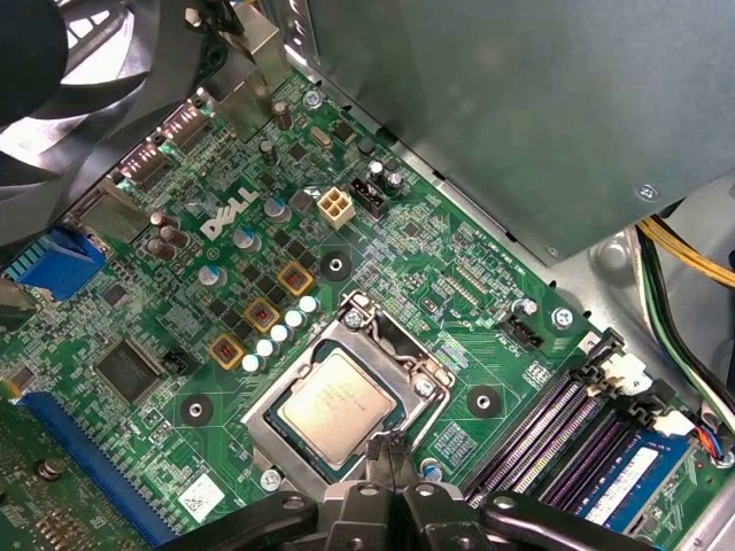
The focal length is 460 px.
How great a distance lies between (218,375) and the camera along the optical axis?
17.3 centimetres

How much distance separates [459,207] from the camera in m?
0.19

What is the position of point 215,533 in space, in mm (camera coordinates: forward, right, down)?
(89, -30, 50)

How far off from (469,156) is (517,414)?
3.80 inches

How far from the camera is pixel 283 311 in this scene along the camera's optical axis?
6.89 inches

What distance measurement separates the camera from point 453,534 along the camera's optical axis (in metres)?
0.09

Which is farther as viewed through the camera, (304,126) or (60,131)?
(304,126)

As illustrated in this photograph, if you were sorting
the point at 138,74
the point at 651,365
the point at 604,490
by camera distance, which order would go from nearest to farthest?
the point at 138,74 < the point at 604,490 < the point at 651,365

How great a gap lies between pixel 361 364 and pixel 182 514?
0.280ft

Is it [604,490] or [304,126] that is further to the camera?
[304,126]

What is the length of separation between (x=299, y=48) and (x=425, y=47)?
89 mm

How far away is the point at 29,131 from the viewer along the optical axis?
131 millimetres

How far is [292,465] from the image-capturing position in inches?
6.38

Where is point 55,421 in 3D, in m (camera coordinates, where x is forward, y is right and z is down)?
(0.162, -0.112, 0.051)

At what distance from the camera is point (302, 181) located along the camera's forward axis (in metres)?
0.19

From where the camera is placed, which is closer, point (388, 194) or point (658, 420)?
point (658, 420)

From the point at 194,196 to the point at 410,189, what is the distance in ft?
0.29

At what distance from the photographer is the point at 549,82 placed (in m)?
0.11

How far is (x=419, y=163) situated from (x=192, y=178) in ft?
0.31

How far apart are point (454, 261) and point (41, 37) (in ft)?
0.46

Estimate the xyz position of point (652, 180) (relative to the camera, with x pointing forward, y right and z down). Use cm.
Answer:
(10.7, 6.8, -2.4)

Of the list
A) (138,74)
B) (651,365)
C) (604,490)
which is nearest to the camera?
(138,74)

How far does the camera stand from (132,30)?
0.13m
